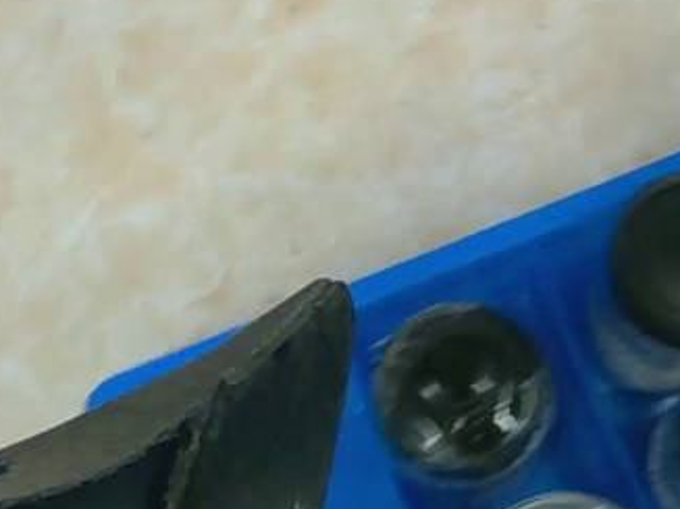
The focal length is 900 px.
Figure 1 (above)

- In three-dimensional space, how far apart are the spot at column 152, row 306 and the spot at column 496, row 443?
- About 8.3in.
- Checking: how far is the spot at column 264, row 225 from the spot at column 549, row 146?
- About 5.7in.
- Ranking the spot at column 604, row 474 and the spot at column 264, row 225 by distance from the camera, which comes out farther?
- The spot at column 264, row 225.
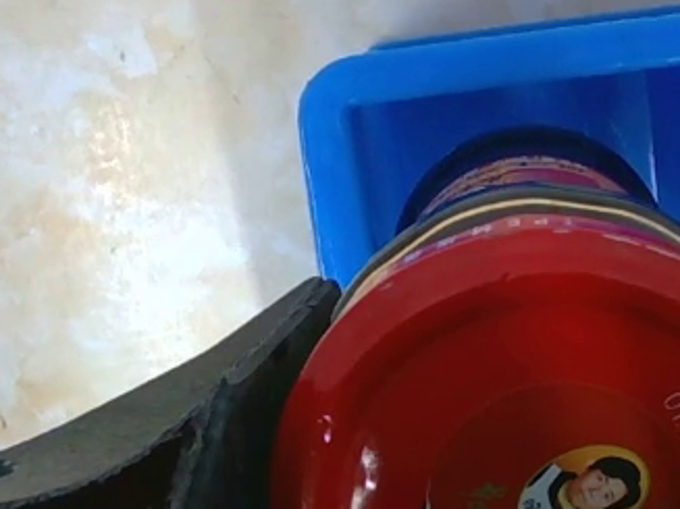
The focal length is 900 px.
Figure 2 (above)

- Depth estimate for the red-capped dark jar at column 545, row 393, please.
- About 4.0in.
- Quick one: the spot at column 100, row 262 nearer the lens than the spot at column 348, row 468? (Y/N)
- N.
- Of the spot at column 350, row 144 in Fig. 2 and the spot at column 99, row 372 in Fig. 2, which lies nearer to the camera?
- The spot at column 350, row 144 in Fig. 2.
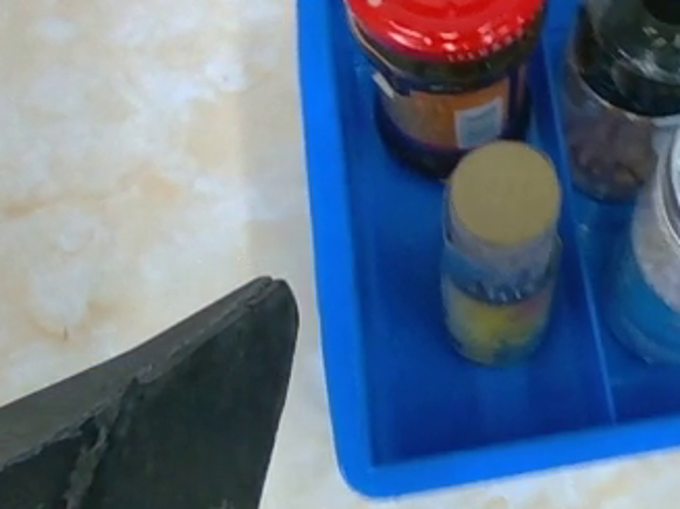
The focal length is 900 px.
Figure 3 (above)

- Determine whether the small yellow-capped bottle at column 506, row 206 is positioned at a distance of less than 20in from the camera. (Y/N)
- Y.
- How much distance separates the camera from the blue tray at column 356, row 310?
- About 11.9in.
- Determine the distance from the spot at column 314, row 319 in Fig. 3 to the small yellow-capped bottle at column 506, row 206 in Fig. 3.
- About 6.8in.
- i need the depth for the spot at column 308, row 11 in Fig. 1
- About 19.1in.
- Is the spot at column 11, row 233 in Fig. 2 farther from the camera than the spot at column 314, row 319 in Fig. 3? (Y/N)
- N.
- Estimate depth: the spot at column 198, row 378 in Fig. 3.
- About 4.6in.
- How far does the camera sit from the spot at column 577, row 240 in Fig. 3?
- About 14.2in.
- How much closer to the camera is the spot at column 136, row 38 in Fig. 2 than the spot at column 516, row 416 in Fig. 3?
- 3.4in.
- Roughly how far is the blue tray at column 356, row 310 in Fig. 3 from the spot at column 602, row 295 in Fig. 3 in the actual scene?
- About 4.6in.
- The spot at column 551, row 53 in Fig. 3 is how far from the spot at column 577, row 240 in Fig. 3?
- About 3.0in.
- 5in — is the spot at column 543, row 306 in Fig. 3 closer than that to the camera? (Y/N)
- N.
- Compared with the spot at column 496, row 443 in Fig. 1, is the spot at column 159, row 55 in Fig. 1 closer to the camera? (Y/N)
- N.
